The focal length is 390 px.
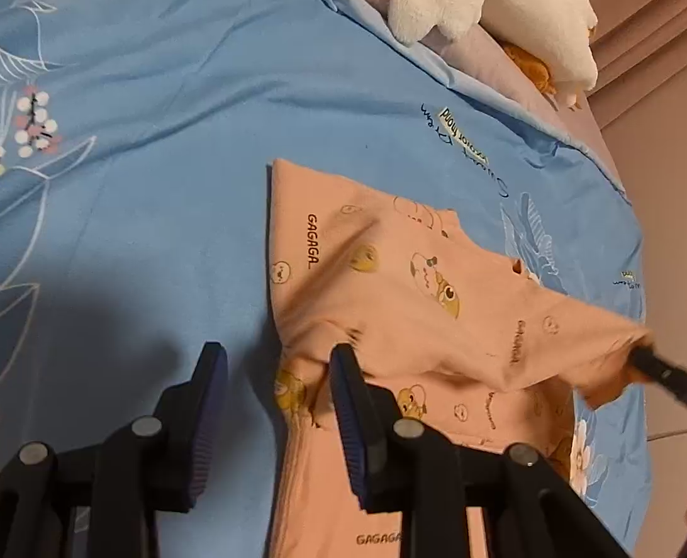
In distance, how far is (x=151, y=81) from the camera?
0.185 m

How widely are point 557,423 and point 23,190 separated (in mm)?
444

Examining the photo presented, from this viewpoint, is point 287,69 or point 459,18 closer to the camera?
point 287,69

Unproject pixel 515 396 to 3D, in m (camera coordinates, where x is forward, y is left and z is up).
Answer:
(0.299, -0.150, -0.100)

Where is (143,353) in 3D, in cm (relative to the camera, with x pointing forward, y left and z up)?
(14.6, 8.3, -3.3)

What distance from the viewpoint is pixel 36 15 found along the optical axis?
133mm

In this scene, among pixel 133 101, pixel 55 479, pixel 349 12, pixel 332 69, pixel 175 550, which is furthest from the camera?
pixel 349 12

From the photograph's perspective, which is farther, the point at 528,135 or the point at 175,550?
the point at 528,135

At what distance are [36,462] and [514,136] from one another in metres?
0.582

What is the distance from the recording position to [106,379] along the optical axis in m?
0.132

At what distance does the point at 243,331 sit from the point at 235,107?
0.446 ft

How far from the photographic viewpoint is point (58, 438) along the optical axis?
0.366ft

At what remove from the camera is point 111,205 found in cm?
15.4

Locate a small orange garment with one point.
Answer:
(409, 287)

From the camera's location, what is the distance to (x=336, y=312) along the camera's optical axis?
0.562ft

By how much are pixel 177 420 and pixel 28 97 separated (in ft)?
0.603

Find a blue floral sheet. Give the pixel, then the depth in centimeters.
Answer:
(126,99), 17.0 centimeters

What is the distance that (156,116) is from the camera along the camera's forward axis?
17.7cm

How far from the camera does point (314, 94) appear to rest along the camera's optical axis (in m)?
0.253
